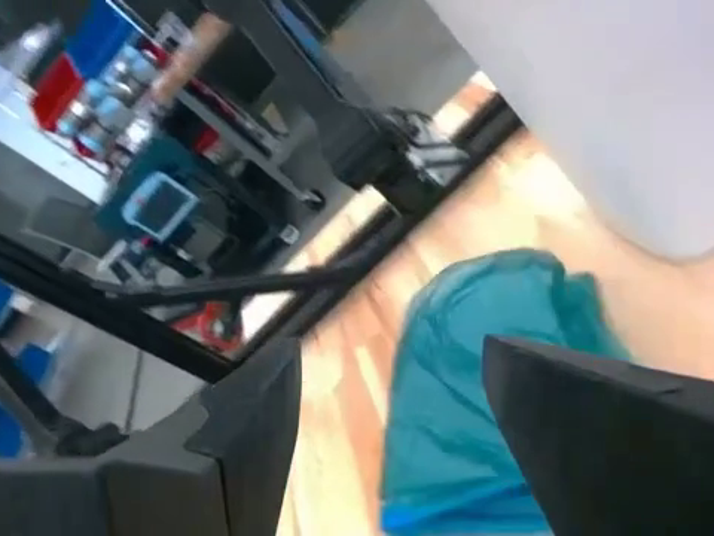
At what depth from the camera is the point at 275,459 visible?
82mm

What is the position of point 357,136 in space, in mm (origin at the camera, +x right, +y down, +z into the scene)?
(0, -150, 550)

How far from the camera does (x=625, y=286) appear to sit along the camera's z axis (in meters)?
0.392

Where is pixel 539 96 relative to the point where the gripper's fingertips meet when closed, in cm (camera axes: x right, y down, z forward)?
(10.2, -12.3, 18.2)

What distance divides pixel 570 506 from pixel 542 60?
0.817ft

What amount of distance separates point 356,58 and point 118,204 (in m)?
2.243

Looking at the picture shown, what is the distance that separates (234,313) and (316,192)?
81.1cm

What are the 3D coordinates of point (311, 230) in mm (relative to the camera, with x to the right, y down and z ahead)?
(-245, -203, 2582)

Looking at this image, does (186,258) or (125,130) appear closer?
(125,130)

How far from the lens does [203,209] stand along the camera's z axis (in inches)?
102.19

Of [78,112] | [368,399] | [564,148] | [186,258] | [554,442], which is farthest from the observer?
[186,258]

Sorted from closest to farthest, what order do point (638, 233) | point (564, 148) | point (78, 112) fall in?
1. point (564, 148)
2. point (638, 233)
3. point (78, 112)

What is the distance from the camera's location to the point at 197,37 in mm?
2094

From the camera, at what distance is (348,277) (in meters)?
0.648

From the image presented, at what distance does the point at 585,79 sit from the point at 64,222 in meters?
3.087

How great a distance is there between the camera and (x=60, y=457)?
66.9 centimetres

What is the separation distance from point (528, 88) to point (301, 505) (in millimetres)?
449

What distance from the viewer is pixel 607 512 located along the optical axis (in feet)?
0.215

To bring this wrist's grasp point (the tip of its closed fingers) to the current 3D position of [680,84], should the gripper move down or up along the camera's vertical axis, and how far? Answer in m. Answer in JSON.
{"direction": "up", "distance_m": 0.123}

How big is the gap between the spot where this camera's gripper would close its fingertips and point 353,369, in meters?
0.468

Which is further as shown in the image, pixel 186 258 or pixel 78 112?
pixel 186 258

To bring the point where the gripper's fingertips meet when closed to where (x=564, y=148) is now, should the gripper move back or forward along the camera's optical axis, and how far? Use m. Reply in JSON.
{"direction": "forward", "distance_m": 0.223}

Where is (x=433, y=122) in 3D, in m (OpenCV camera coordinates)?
(0.118, -0.225, 0.749)

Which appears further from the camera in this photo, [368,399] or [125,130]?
[125,130]

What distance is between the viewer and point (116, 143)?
89.93 inches

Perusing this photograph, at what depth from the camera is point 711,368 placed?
0.320 m

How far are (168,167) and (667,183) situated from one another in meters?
2.367
